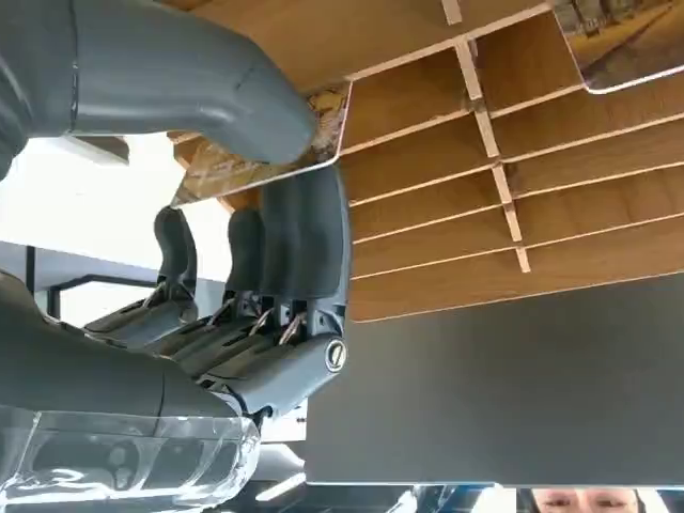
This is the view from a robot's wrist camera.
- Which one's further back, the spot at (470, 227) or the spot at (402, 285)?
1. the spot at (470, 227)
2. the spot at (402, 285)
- 2.
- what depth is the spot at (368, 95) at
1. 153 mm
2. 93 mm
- 1.
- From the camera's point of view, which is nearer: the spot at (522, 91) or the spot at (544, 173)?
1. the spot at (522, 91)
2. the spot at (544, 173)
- 1.
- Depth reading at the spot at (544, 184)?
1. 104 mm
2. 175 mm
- 2.
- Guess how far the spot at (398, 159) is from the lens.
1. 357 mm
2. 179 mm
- 2.
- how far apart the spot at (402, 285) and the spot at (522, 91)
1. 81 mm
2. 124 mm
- 2.
